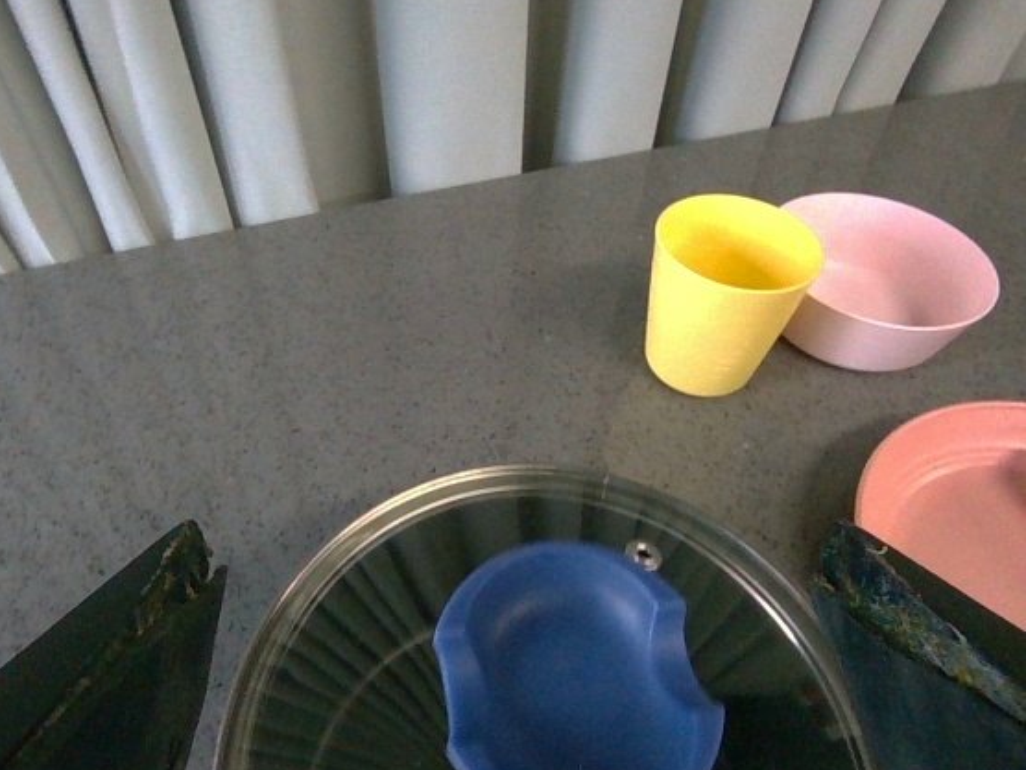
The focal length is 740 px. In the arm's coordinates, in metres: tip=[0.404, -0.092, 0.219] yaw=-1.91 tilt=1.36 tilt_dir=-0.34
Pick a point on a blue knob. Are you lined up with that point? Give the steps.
Blue knob: pixel (576, 680)
Where the gripper would land if lowered vertically: (478, 724)
Gap right in the image ≈ 0.022 m
Gap up in the image ≈ 0.011 m
Image right, in the arm's axes = (cos(yaw), sin(yaw)) = (cos(-1.91), sin(-1.91)) = (-0.333, -0.943)
Image up, in the arm's axes = (-sin(yaw), cos(yaw)) = (0.943, -0.333)
Move = gap right * image right + gap up * image up = 0.022 * (-0.333, -0.943) + 0.011 * (0.943, -0.333) = (0.003, -0.024) m
Goal = tip + move = (0.404, -0.092) + (0.003, -0.024) = (0.407, -0.116) m
Length of the move = sqrt(0.003^2 + (-0.024)^2) = 0.024 m
Lined up (within 0.02 m)? 0.024 >= 0.02, so no
